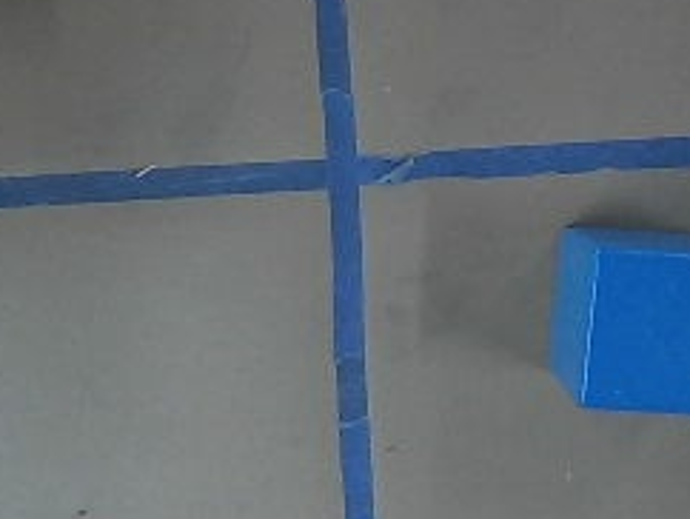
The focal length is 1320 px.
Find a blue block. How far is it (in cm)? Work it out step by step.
Location: (651, 306)
Opposite edges: (644, 413), (659, 234)
Size in pixels = sqrt((659 - 644)^2 + (413 - 234)^2) = 180 px
True size: about 5.4 cm
Distance = focal length * true size / size in pixels = 1320 * 5.4 / 180 = 39.6 cm
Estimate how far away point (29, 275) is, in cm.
43.0
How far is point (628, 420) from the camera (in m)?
0.45
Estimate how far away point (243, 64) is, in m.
0.42
